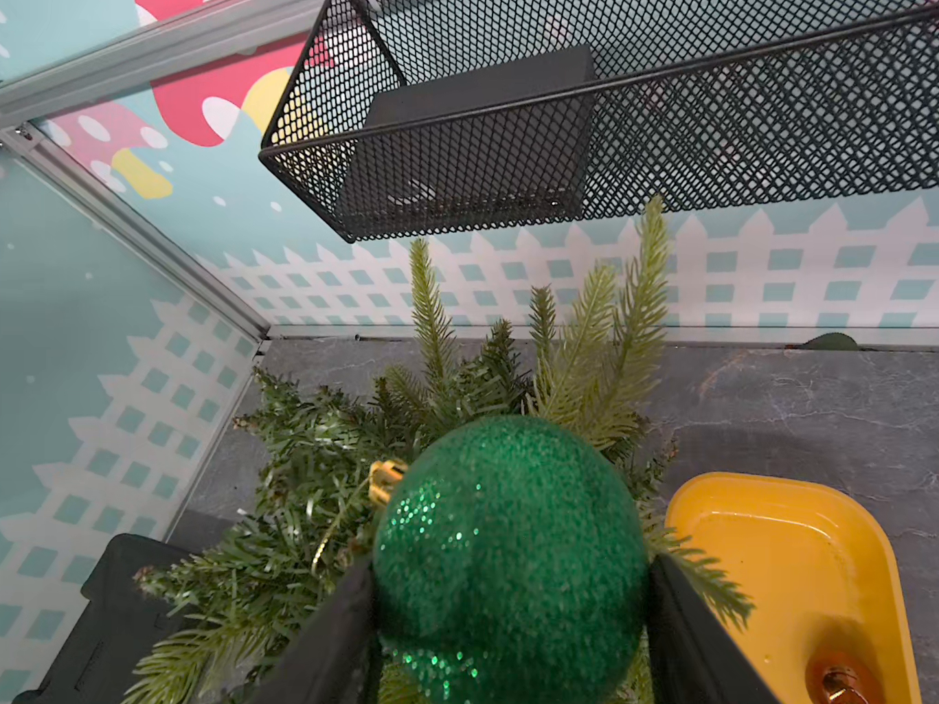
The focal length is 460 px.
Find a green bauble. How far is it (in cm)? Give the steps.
Pixel: (512, 557)
Edge pixels: (379, 596), (646, 567)
Size in the image = sqrt((646 - 379)**2 + (596 - 567)**2) = 269 px
Physical size ~ 4.8 cm
Depth = focal length * physical size / size in the image = 460 * 4.8 / 269 = 8.2 cm
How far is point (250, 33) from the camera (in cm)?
37.2
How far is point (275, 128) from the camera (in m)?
0.262
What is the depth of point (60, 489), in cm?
60.1
